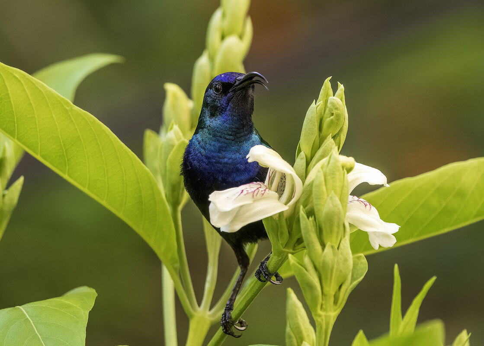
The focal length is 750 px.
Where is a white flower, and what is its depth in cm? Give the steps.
Pixel: (257, 194)
Edges: (212, 223), (293, 168)
Size in the image = sqrt((293 - 212)^2 + (223 - 168)^2) = 98 px
Actual size ≈ 3.4 cm
Depth = focal length * actual size / size in the image = 750 * 3.4 / 98 = 26.0 cm
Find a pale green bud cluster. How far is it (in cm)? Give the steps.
Pixel: (326, 237)
Edges: (323, 312), (334, 150)
Size in the image = sqrt((334 - 323)^2 + (312 - 150)^2) = 162 px
Actual size ≈ 5.4 cm
Depth = focal length * actual size / size in the image = 750 * 5.4 / 162 = 25.0 cm
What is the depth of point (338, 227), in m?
0.24
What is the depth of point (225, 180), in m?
0.35
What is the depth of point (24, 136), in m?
0.31
